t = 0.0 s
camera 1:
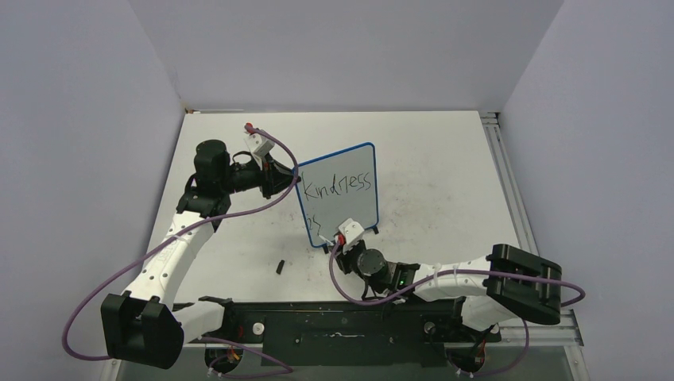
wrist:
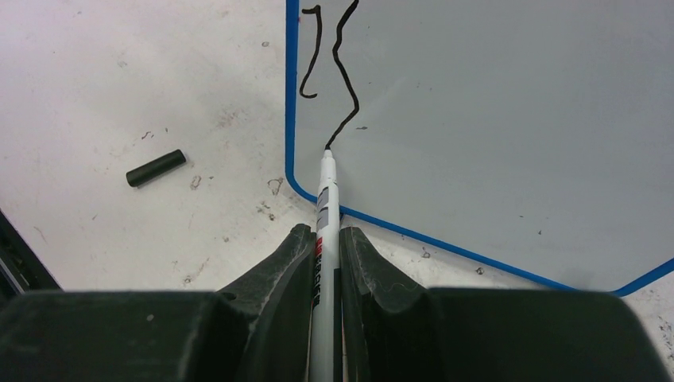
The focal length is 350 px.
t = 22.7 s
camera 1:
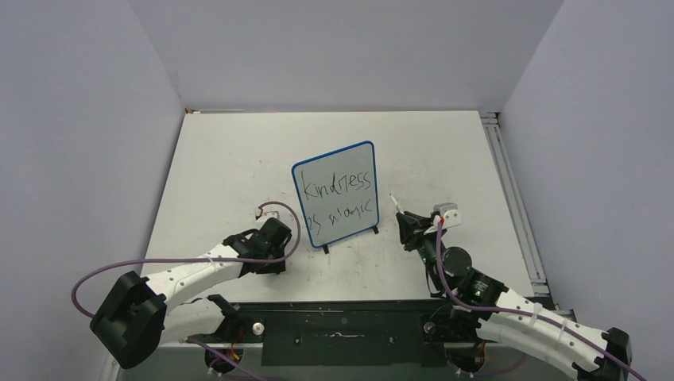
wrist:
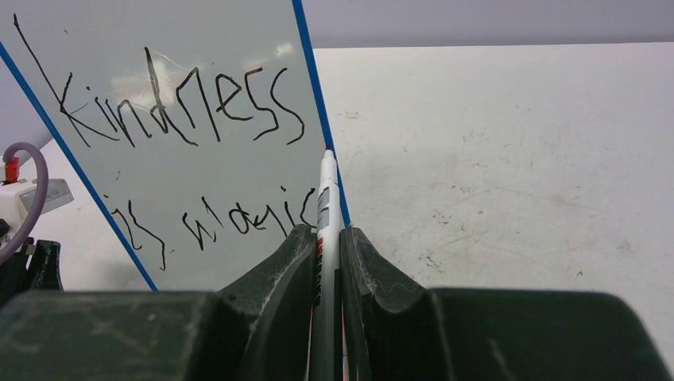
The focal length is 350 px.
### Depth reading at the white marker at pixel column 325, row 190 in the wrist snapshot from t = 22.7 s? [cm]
Close to 16.0 centimetres.

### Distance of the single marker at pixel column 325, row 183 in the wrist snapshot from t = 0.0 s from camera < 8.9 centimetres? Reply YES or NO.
NO

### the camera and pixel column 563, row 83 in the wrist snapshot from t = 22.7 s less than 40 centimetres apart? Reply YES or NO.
NO

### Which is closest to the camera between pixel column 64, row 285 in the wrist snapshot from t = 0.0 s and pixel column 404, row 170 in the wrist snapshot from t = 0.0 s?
pixel column 404, row 170 in the wrist snapshot from t = 0.0 s

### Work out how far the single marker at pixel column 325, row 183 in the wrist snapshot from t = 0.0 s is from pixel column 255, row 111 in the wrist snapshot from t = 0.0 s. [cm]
It's about 14.6 centimetres.

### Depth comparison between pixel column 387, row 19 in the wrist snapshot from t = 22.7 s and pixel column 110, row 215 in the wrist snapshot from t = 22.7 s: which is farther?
Pixel column 387, row 19 in the wrist snapshot from t = 22.7 s is the more distant one.

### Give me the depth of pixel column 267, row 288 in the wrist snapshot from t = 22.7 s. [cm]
That's 7.8 centimetres.

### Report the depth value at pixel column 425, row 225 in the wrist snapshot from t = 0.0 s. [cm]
Maybe 21.2 centimetres.

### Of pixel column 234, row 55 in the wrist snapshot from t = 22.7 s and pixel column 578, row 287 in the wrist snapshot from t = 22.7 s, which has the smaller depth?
I'd say pixel column 234, row 55 in the wrist snapshot from t = 22.7 s.

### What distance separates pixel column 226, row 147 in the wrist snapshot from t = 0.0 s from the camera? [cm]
It's 26.8 centimetres away.

